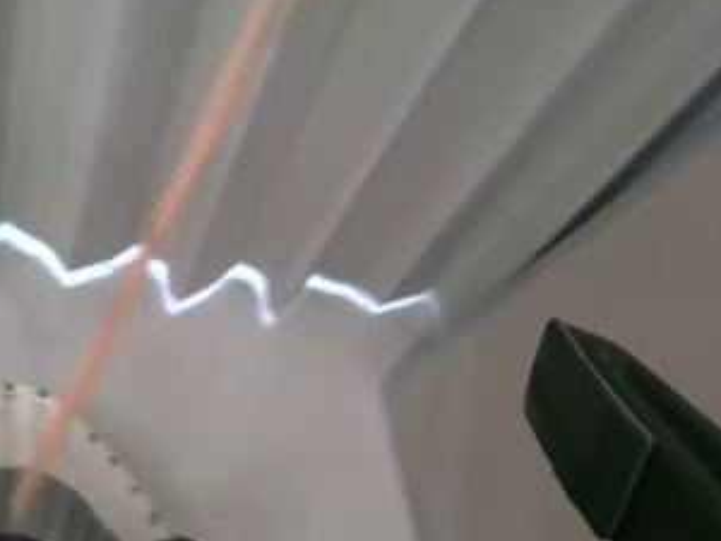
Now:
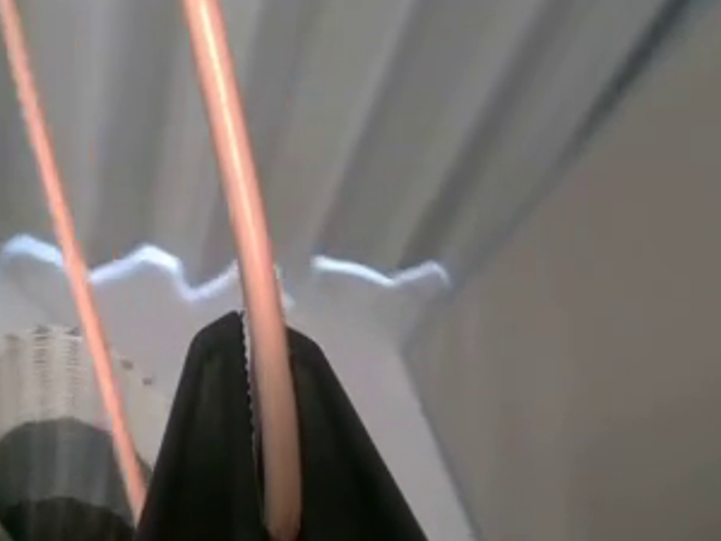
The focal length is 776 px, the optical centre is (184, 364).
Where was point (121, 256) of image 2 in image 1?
[108, 257]
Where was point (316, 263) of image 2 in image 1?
[309, 282]
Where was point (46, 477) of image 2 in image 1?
[2, 514]
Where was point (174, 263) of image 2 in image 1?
[162, 270]
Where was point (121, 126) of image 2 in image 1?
[119, 133]
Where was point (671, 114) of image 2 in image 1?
[699, 209]
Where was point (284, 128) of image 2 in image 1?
[293, 152]
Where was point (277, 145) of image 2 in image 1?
[283, 168]
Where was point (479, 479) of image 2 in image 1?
[444, 534]
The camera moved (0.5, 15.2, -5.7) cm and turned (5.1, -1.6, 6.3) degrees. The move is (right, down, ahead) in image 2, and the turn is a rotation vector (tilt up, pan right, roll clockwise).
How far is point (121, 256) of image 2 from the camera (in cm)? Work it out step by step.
Same point in image 1: (108, 257)
Lens distortion: small
Without the rotation = (108, 257) rotated by (-5.1, 1.6, -6.3) degrees = (123, 334)
Shift in y = 334 − 256 = 78 px
Pixels from centre = 334 − 364 = -30 px
Depth = (focal length × move down − pixels from centre × move ahead) / shift = (776 × 15.2 − (-30) × (-5.7)) / 78 = (11795.2 − 171) / 78 = 11624.2 / 78 = 149.0 cm
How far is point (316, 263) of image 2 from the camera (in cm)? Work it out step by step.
Same point in image 1: (309, 282)
Lens distortion: small
Without the rotation = (309, 282) rotated by (-5.1, 1.6, -6.3) degrees = (324, 337)
Shift in y = 337 − 263 = 74 px
Pixels from centre = 337 − 364 = -27 px
Depth = (focal length × move down − pixels from centre × move ahead) / shift = (776 × 15.2 − (-27) × (-5.7)) / 74 = (11795.2 − 153.9) / 74 = 11641.3 / 74 = 157.3 cm
